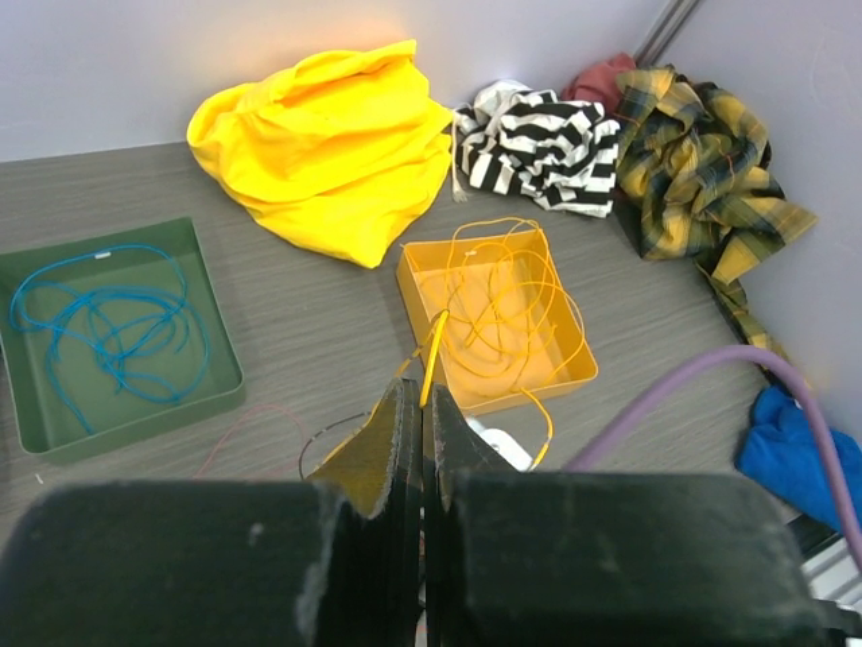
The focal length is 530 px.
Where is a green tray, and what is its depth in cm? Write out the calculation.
Pixel: (51, 417)
Endpoints: (97, 238), (138, 440)
Span in the image = sqrt((138 - 97)^2 + (440 - 238)^2) = 206 px
True span: about 20.5 cm
Depth = focal length * true span / span in the image = 530 * 20.5 / 206 = 52.7 cm
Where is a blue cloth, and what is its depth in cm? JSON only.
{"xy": [779, 457], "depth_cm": 64.7}
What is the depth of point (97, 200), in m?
0.60
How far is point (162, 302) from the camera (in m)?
0.56
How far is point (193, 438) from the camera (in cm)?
51.8
